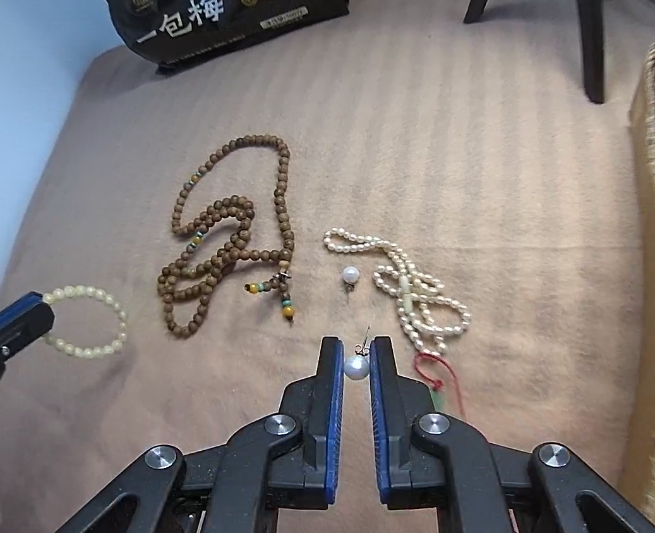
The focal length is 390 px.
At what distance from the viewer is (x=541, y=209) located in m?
0.18

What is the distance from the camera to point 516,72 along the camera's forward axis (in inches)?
8.35

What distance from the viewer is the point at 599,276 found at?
15.4cm

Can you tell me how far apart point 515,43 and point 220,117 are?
0.25 meters

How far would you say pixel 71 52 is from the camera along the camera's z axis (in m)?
0.47

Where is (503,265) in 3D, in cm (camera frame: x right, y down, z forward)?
(8.6, 0.0, 17.8)

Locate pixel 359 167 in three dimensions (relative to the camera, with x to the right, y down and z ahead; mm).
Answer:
(19, -60, 232)

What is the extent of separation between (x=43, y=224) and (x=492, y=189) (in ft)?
1.63

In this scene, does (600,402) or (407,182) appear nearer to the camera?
(600,402)

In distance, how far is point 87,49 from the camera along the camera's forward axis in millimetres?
490

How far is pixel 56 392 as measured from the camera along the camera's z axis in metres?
0.29

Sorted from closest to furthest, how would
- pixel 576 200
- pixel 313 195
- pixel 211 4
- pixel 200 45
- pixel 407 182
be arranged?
pixel 576 200 < pixel 407 182 < pixel 313 195 < pixel 211 4 < pixel 200 45

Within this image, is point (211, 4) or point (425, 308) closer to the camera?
point (425, 308)

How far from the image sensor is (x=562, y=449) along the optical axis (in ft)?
0.21

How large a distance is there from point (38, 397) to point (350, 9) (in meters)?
0.49

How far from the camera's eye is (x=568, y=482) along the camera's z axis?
56 mm

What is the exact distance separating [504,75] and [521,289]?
147 millimetres

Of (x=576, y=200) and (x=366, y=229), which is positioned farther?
(x=366, y=229)

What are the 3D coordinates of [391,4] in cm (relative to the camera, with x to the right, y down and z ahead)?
(5.3, -22.9, 28.2)

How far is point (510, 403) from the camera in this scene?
0.15m

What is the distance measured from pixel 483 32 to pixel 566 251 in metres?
0.18

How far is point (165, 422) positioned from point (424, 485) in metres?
0.21

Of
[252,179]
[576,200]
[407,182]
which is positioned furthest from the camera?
[252,179]
